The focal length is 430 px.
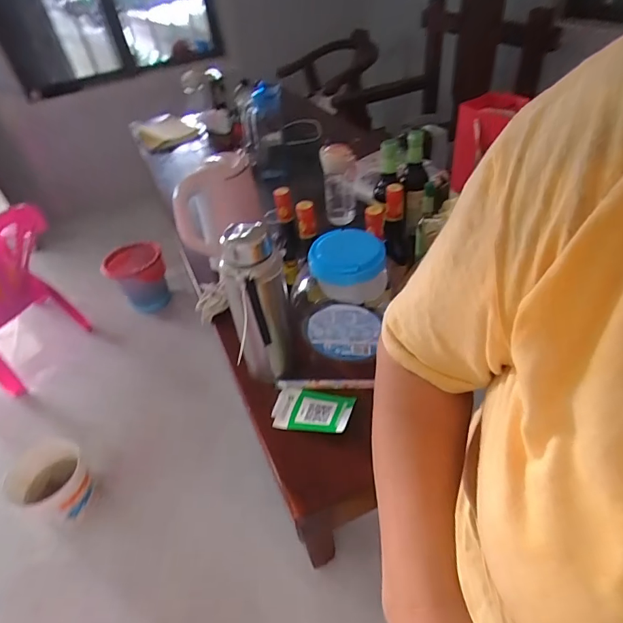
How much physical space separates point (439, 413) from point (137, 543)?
1.071 m

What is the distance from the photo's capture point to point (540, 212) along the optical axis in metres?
0.194

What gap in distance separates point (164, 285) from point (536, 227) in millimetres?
1897

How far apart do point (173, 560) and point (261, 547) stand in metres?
0.222

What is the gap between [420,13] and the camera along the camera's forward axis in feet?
5.874

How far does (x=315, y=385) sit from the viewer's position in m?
0.722

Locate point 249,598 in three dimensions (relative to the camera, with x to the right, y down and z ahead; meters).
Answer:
(-0.155, 0.715, 1.062)

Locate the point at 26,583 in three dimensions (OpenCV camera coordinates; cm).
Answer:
(-82.8, 79.3, 124.1)

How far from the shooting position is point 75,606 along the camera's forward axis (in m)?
1.043

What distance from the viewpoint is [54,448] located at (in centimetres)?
130.9

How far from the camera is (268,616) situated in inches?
41.19

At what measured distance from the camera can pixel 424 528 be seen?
269 millimetres

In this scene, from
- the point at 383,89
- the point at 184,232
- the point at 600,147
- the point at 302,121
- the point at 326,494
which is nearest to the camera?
the point at 600,147

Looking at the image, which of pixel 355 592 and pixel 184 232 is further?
pixel 355 592

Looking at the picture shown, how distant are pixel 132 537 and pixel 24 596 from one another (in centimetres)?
42.6

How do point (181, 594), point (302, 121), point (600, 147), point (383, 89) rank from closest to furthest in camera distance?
point (600, 147), point (181, 594), point (302, 121), point (383, 89)

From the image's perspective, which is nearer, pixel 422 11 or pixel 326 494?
pixel 326 494

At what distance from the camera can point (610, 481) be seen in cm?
16.5

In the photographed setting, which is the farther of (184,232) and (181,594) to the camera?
(181,594)

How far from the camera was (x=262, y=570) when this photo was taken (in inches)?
42.81

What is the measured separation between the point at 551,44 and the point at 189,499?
75.90 inches

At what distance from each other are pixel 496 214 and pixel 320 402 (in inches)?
21.01

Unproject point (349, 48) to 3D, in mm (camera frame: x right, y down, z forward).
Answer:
(197, -1348, 2188)
